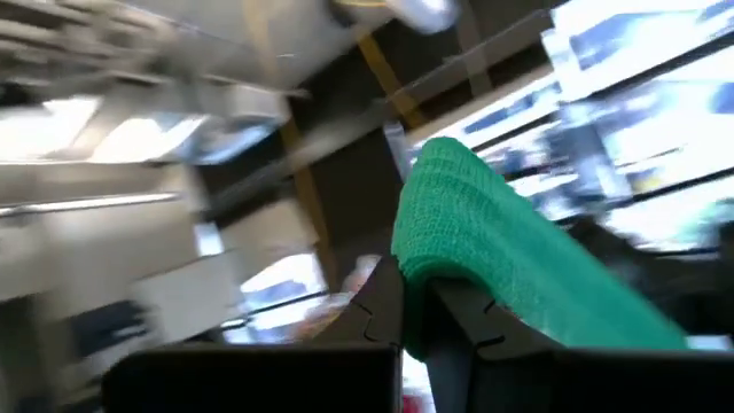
Seen from the camera, point [508, 70] lies at a depth of 2.78 m.
Seen from the camera, point [278, 231] lies at a depth of 3.94 m.
Seen from the camera, point [301, 178] lies at a depth of 3.78 m.
Seen from the camera, point [377, 316] lies at a depth of 0.07 m.
